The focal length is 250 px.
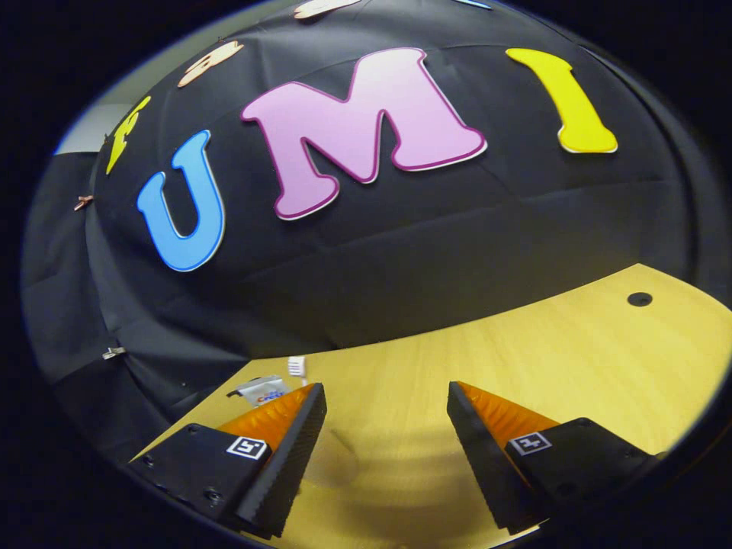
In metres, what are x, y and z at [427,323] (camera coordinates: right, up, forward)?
(0.121, -0.110, 0.464)

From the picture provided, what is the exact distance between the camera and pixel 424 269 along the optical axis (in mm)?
411

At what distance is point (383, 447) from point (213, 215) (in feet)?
1.698

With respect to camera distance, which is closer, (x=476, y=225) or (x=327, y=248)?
(x=476, y=225)

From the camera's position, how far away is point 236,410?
37.8 cm

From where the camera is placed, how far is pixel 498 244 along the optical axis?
0.365 metres

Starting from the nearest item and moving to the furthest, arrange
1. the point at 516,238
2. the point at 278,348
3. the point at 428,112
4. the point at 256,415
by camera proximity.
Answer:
the point at 256,415 < the point at 428,112 < the point at 516,238 < the point at 278,348

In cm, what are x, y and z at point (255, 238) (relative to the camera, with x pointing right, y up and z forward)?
(-20.6, 7.8, 42.2)

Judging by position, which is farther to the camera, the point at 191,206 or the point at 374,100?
the point at 191,206

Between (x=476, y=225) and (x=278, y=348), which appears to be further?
(x=278, y=348)

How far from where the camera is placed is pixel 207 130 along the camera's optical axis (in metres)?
0.335

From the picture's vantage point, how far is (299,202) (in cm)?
38.0

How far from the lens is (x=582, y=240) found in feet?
1.044

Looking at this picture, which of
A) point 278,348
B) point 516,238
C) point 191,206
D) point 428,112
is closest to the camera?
point 428,112

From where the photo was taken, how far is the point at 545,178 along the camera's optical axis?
0.297 meters

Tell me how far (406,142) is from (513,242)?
25.3cm

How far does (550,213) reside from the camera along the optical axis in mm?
319

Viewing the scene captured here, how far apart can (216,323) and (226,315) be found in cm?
5.8

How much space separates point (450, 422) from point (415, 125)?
0.464m

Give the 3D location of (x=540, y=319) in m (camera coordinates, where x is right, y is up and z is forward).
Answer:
(0.306, -0.087, 0.347)

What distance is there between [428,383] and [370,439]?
0.130 meters

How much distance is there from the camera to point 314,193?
1.216 feet

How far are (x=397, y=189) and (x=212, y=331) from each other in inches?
23.74
